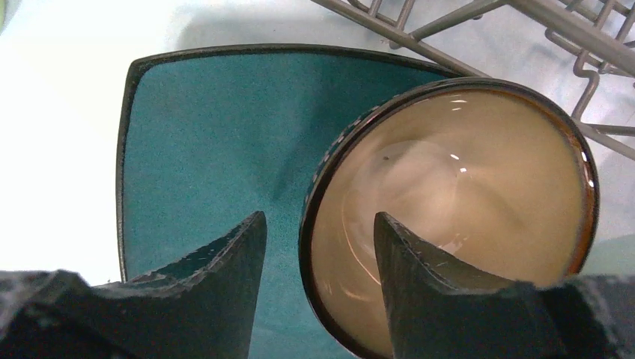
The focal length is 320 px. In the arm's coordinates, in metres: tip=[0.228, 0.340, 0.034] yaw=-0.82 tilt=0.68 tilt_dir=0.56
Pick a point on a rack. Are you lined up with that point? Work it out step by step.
Rack: pixel (574, 24)
Going straight down, the gripper lands at: (318, 218)
Error right in the image ≈ 0.052 m
Error up in the image ≈ 0.069 m
Image right, in the arm's axes = (cos(yaw), sin(yaw)) = (cos(-0.82), sin(-0.82)) = (0.682, -0.731)
Image up, in the arm's axes = (-sin(yaw), cos(yaw)) = (0.731, 0.682)
Move = error right × image right + error up × image up = 0.052 × (0.682, -0.731) + 0.069 × (0.731, 0.682) = (0.086, 0.009) m
Target = tip + move = (0.228, 0.340) + (0.086, 0.009) = (0.314, 0.349) m
Length of the move = √(0.086² + 0.009²) = 0.086 m
Lined up (within 0.02 m)? 0.086 ≥ 0.02, so no
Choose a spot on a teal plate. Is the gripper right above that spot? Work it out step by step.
Teal plate: pixel (237, 112)
Going straight down, the gripper lands at: (318, 218)
Error right in the image ≈ -0.034 m
Error up in the image ≈ 0.048 m
Image right, in the arm's axes = (cos(yaw), sin(yaw)) = (cos(-0.82), sin(-0.82)) = (0.682, -0.731)
Image up, in the arm's axes = (-sin(yaw), cos(yaw)) = (0.731, 0.682)
Move = error right × image right + error up × image up = -0.034 × (0.682, -0.731) + 0.048 × (0.731, 0.682) = (0.012, 0.058) m
Target = tip + move = (0.228, 0.340) + (0.012, 0.058) = (0.240, 0.398) m
Length of the move = √(0.012² + 0.058²) = 0.059 m
Lined up (within 0.02 m)? 0.059 ≥ 0.02, so no
